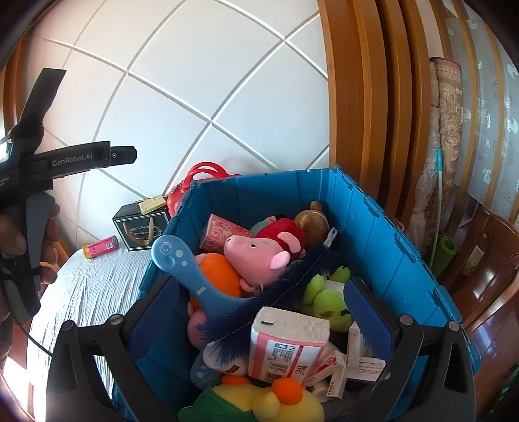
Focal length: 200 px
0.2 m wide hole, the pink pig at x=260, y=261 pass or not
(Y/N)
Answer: Y
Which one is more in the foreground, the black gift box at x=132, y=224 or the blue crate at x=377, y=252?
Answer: the blue crate
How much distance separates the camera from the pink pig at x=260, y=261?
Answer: approx. 32.2 cm
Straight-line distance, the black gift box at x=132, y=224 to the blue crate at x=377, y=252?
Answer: approx. 82.9 cm
